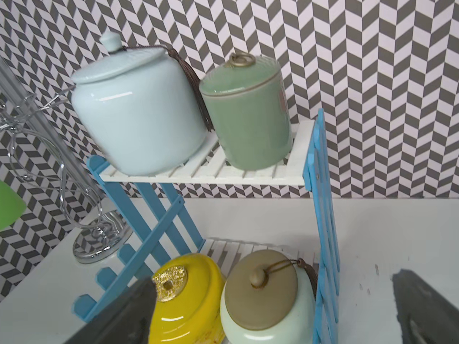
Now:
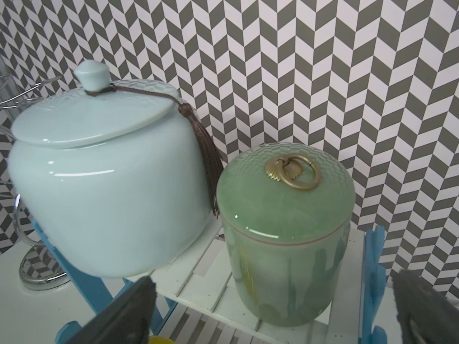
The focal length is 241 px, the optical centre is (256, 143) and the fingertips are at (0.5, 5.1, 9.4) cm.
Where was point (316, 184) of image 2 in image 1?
[253, 62]
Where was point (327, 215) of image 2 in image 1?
[261, 75]
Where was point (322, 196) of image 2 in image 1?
[257, 68]
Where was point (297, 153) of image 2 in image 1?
[242, 53]
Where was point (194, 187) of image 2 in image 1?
[190, 109]
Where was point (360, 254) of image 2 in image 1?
[312, 132]
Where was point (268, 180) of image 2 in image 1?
[226, 69]
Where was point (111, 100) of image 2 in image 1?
[124, 54]
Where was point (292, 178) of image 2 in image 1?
[240, 65]
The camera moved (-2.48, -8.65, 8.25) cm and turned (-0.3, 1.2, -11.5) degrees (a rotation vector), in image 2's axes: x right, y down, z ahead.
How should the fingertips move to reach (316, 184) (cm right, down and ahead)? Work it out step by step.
In image 1: (253, 62)
Lens distortion: small, but non-square pixels can throw off triangulation
Depth ~ 12.9 cm
Right of the camera = (x - centre x) * depth / focal length = (316 - 256) * 12.9 / 241 = 3.2 cm
Down from the camera = (y - centre y) * depth / focal length = (184 - 143) * 12.9 / 241 = 2.2 cm
Offset = (right, down, depth) - fingertips = (3.2, 2.2, 12.9) - (0.5, 5.1, 9.4) = (2.7, -2.9, 3.5) cm
Is that point where the fingertips would close? no
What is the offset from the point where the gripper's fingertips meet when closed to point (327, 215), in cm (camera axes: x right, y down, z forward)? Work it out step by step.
In image 1: (261, 75)
Lens distortion: small, but non-square pixels can throw off triangulation
Depth ~ 12.0 cm
Right of the camera ~ 3.5 cm
Down from the camera ~ 3.4 cm
Offset = (right, down, depth) - fingertips = (3.5, 3.4, 12.0) - (0.5, 5.1, 9.4) = (3.0, -1.7, 2.6) cm
Is that point where the fingertips would close? no
